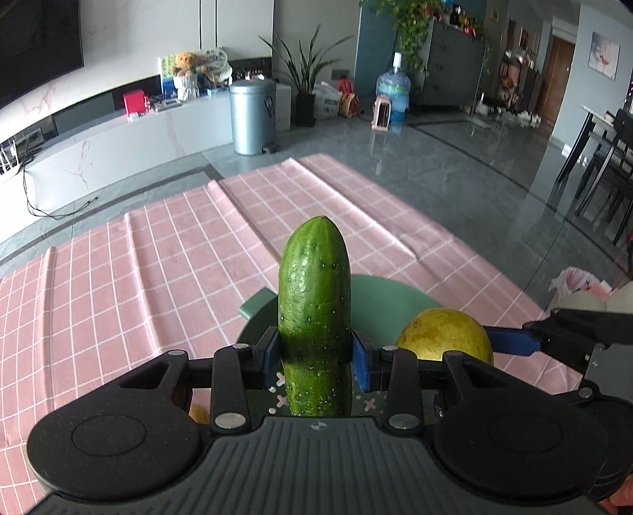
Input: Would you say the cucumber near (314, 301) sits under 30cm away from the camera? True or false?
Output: true
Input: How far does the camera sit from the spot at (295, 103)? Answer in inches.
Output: It's roughly 70.0in from the lens.
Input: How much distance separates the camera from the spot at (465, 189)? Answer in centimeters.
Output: That's 143.1cm.
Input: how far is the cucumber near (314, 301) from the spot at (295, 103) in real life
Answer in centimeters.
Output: Straight line: 199.0cm.
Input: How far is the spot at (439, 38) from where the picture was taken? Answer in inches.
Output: It's roughly 73.6in from the lens.
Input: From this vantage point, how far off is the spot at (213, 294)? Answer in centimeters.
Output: About 33.5cm.
